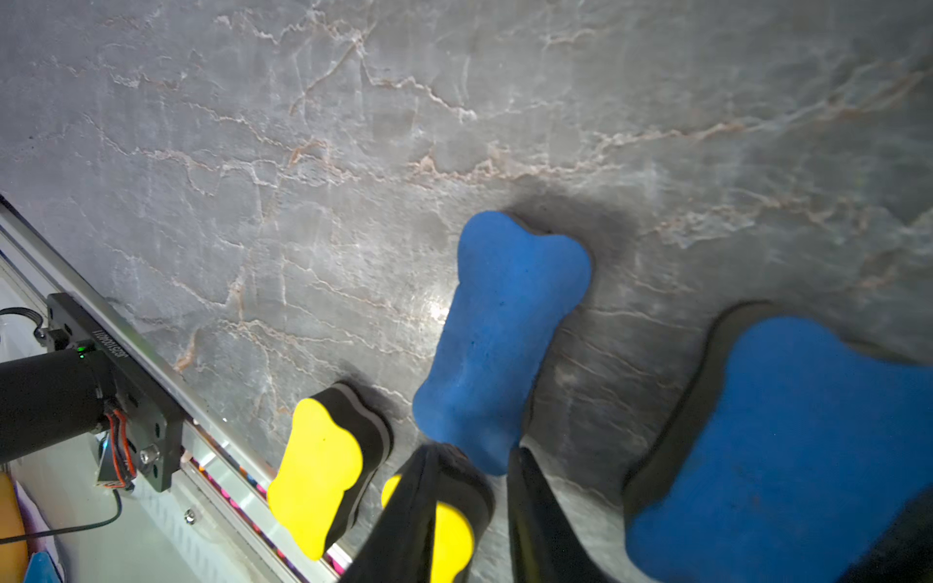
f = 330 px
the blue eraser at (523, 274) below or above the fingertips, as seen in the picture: above
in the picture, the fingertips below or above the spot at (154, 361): below
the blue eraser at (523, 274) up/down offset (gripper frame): 5.1 cm up
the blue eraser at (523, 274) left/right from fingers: 1.4 cm right
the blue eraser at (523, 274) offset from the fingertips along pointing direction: 1.6 cm
